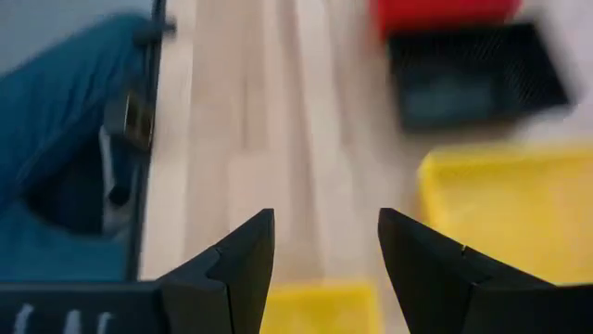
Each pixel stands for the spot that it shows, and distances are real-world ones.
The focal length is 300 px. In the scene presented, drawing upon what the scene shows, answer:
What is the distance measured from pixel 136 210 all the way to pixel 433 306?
1.112 ft

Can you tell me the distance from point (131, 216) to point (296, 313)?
0.686ft

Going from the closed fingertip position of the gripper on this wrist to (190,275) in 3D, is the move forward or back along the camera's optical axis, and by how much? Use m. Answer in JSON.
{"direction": "back", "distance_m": 0.049}

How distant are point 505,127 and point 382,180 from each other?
0.532ft

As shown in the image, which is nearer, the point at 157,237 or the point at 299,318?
the point at 299,318

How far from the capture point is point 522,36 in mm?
322

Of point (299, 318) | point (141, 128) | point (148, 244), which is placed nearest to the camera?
point (299, 318)

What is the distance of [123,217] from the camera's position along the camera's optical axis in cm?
33.6

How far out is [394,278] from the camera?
0.303 feet

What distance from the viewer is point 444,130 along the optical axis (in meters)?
0.349

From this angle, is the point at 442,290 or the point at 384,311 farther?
the point at 384,311

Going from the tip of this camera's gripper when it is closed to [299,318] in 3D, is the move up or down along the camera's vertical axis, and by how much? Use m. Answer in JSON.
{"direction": "down", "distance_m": 0.123}

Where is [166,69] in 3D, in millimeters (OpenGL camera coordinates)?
(-179, 136, -407)

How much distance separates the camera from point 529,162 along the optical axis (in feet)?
1.008

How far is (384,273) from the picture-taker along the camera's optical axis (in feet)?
0.970

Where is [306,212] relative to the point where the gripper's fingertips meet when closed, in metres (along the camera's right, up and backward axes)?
(-0.001, -0.029, -0.213)

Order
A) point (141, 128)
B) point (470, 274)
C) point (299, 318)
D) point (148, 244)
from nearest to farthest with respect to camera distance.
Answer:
point (470, 274), point (299, 318), point (148, 244), point (141, 128)

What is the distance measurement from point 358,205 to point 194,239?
0.179 meters

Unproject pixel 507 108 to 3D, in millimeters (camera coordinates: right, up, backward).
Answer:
(238, 69, -337)

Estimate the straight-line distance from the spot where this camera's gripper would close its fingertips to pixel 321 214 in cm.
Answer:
21.5

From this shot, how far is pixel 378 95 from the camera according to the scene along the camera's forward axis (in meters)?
0.373

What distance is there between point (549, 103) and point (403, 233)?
0.311m

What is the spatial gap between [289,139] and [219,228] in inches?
5.07

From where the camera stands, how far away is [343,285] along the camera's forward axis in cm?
29.3

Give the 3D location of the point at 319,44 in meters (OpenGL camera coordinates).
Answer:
(0.030, 0.169, -0.408)

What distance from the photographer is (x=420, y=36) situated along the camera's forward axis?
1.090ft
